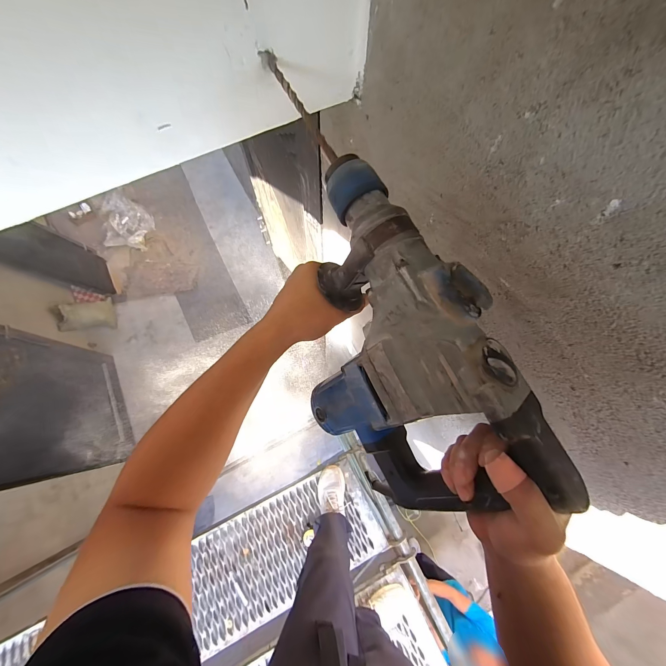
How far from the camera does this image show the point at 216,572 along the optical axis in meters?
1.090

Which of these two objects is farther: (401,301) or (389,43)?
(389,43)

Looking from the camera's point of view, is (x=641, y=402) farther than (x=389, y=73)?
No

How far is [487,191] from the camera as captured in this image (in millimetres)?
298

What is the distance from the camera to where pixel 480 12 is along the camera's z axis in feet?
0.741

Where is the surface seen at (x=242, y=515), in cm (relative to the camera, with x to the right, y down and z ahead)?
(-36.9, 74.0, 115.2)

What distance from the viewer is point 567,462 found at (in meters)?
0.218

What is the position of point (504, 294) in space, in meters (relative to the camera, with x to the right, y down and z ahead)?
(0.206, -0.047, 0.342)

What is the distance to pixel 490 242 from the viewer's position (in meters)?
0.326

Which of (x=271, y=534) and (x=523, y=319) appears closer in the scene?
(x=523, y=319)

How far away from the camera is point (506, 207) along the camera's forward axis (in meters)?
0.287

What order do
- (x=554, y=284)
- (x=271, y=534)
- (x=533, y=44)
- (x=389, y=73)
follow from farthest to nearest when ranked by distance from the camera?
(x=271, y=534)
(x=389, y=73)
(x=554, y=284)
(x=533, y=44)

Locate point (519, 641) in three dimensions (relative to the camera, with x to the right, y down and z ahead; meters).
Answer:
(0.173, 0.286, 0.263)

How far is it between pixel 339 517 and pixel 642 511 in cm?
88.8

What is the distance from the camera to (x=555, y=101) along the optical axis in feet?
0.689

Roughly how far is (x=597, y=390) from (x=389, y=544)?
1178 mm

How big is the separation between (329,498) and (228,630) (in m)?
0.593

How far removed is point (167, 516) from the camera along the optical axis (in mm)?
266

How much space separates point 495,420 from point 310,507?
1177 mm

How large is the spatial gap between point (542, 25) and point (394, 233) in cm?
16.3

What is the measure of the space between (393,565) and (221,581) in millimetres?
672

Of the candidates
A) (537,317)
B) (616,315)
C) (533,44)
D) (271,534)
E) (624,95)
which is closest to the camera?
(624,95)

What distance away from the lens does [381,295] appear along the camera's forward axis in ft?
0.844
